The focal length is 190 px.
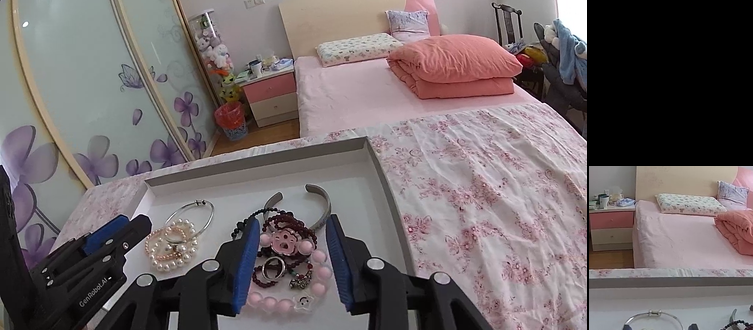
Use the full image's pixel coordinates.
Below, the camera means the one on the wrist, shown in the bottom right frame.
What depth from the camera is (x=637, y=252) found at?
1.313 meters

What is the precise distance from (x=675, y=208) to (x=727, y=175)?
3.011 ft

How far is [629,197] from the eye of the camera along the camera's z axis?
201.9 cm

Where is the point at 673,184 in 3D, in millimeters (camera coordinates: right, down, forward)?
(38, -706, 1991)

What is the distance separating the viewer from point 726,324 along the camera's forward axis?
213mm

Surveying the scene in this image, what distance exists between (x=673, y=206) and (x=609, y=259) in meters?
0.775

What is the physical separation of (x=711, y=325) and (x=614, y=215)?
1679 millimetres

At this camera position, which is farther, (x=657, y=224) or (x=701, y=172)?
(x=701, y=172)

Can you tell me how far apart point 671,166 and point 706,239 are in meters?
1.075

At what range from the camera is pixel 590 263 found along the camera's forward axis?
1637 mm

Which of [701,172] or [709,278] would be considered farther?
[701,172]

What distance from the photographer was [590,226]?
1.724m

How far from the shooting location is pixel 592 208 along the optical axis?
64.66 inches

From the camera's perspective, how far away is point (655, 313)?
21.4cm

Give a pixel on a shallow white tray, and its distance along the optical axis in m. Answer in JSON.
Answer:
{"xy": [722, 282], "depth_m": 0.257}

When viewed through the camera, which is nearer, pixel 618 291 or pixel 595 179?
pixel 618 291

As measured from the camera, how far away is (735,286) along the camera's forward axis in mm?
262

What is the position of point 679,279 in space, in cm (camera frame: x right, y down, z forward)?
(1.1, 4.1, 24.4)
